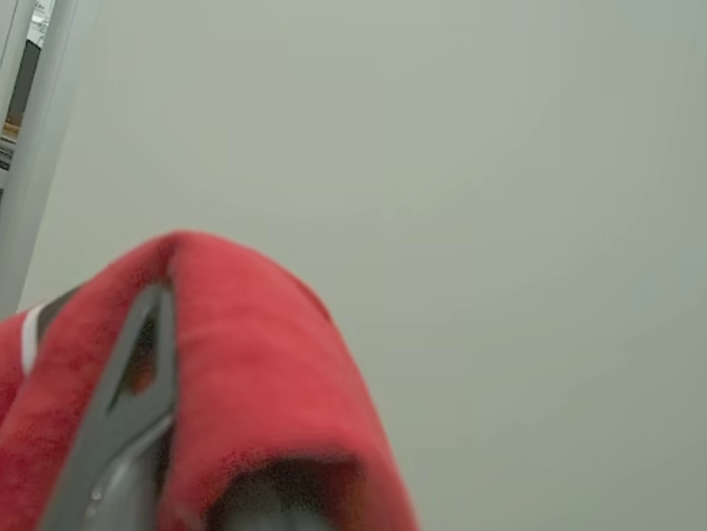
is the spot at x=92, y=147 more distant from the lens than the spot at x=458, y=280
(yes/no) -> no
Find the distance between the spot at x=286, y=174 and the camera. -> ~64 centimeters
Give an estimate of the distance between the spot at x=286, y=174 and the spot at x=271, y=20. -> ~14 centimeters
Work out how far the spot at x=271, y=20 is from the camera's viewpoint. -> ~62 centimeters
Do you think the spot at x=89, y=32 or the spot at x=529, y=26 is closer to the camera? -> the spot at x=89, y=32
What's the range from the camera to the spot at x=124, y=20? -> ~54 centimeters
Estimate the real-world distance between the spot at x=92, y=147 and the spot at x=89, y=32. -> ~9 centimeters
